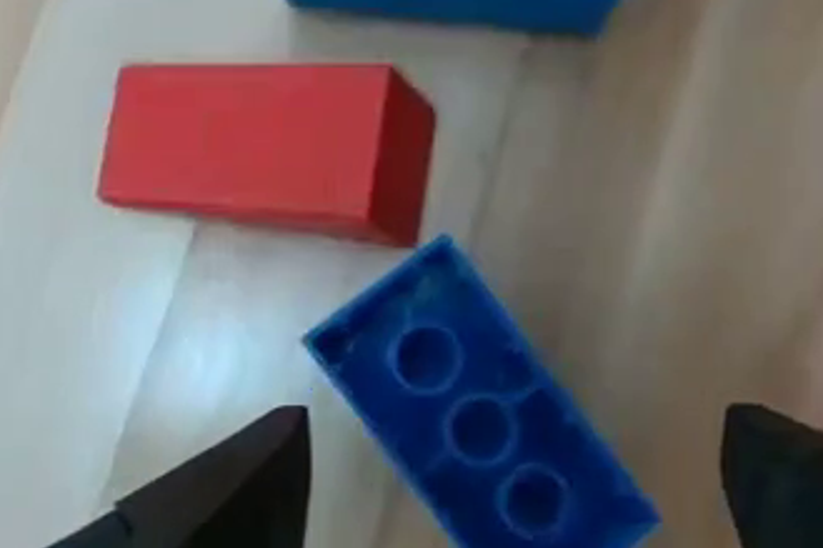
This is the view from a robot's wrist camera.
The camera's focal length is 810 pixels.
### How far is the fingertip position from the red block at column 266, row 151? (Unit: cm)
7.5 cm

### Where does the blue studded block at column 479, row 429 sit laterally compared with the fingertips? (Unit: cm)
left: 0.3 cm

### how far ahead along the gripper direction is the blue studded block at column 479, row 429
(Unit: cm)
3.3 cm

